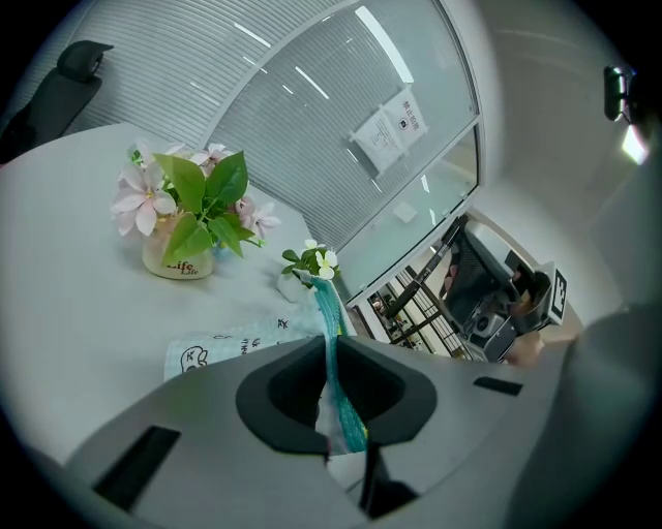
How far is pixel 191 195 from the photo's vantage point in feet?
0.329

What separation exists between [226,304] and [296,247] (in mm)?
349

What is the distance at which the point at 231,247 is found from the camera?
0.138m

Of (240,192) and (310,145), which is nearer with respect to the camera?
(240,192)

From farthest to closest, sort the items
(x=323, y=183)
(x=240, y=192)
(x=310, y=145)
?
(x=323, y=183)
(x=310, y=145)
(x=240, y=192)

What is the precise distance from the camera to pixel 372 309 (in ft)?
7.941

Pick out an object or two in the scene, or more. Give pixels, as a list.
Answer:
- pale blue pencil pouch (219, 348)

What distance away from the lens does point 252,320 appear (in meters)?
0.247

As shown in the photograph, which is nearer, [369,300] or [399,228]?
[399,228]

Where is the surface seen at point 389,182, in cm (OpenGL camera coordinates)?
(40.8, 55.3, -97.5)

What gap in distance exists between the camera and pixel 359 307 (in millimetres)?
2308

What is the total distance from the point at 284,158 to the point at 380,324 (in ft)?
7.779

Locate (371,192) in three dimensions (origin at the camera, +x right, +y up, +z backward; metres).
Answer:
(0.281, 0.473, -0.992)

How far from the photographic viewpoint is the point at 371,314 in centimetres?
232.7

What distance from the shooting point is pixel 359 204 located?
1029 mm

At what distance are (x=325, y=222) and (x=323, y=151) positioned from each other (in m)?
0.451

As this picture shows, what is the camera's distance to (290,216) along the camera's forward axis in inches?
28.33

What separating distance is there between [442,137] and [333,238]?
1131mm
